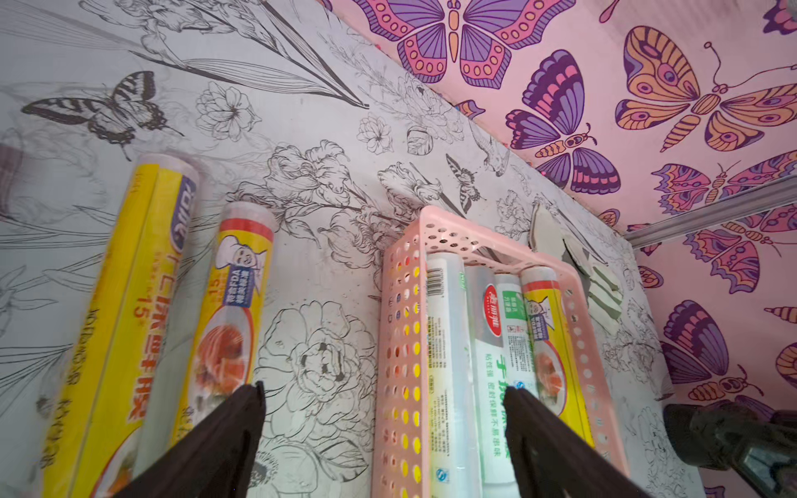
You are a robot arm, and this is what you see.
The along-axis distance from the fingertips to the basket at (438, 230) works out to 19.1 centimeters.
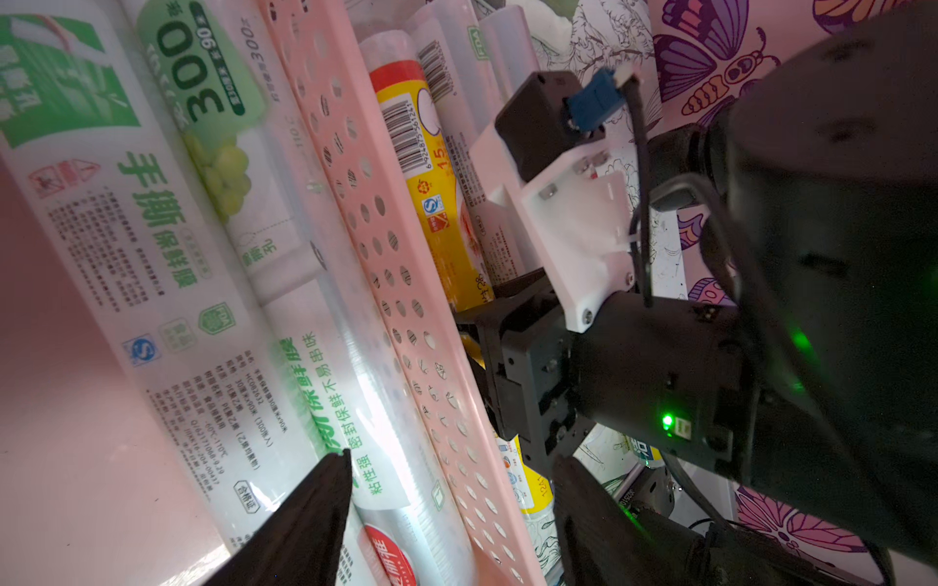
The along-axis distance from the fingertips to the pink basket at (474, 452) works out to 3.8 centimeters.
